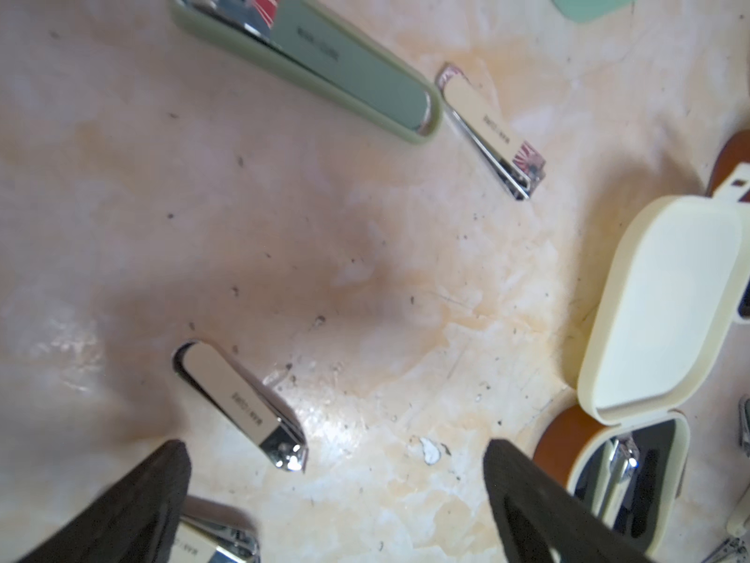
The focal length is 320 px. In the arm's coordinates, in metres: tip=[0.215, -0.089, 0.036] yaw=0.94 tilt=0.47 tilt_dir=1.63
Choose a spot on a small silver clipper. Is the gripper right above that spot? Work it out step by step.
Small silver clipper: pixel (240, 405)
Spot straight below the gripper: (309, 411)
Error right in the picture ≈ -0.025 m
Error up in the picture ≈ 0.010 m
Picture right, in the arm's axes = (cos(yaw), sin(yaw)) = (cos(0.94), sin(0.94)) = (0.590, 0.808)
Picture up, in the arm's axes = (-sin(yaw), cos(yaw)) = (-0.808, 0.590)
Move = error right * picture right + error up * picture up = -0.025 * (0.590, 0.808) + 0.010 * (-0.808, 0.590) = (-0.023, -0.014) m
Target = tip + move = (0.215, -0.089) + (-0.023, -0.014) = (0.192, -0.103) m
Length of the move = sqrt((-0.023)^2 + (-0.014)^2) = 0.027 m
Lined up (within 0.02 m)? 0.027 >= 0.02, so no
